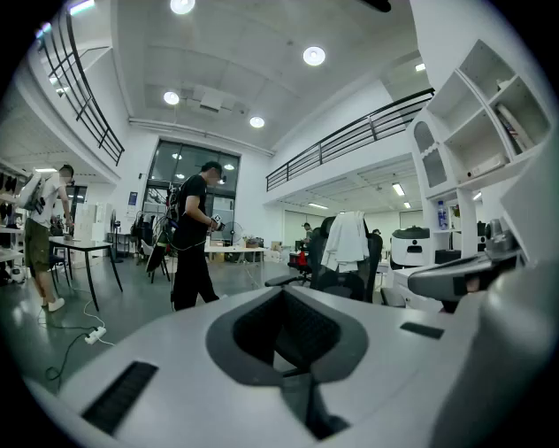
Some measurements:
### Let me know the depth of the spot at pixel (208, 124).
3632 mm

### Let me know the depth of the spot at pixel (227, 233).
4429 mm

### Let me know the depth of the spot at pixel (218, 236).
4256 mm

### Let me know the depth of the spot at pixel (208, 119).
3488 mm

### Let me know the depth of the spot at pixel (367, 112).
2288 mm

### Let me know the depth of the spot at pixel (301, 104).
3331 mm

